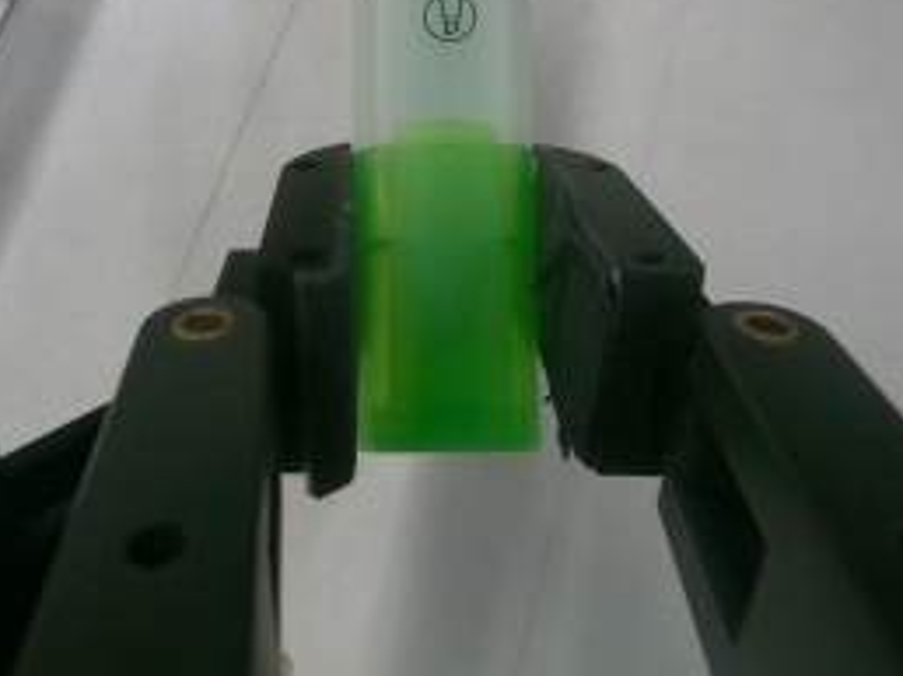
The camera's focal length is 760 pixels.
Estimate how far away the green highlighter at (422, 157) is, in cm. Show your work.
True size ≈ 2.1 cm
Opposite edges: (358, 159), (529, 155)
Size in the image = √((529 − 358)² + (159 − 155)²) = 171 px
Depth = focal length × true size / size in the image = 760 × 2.1 / 171 = 9.3 cm
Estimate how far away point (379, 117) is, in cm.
9.2
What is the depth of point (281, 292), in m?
0.076
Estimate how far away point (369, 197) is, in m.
0.091
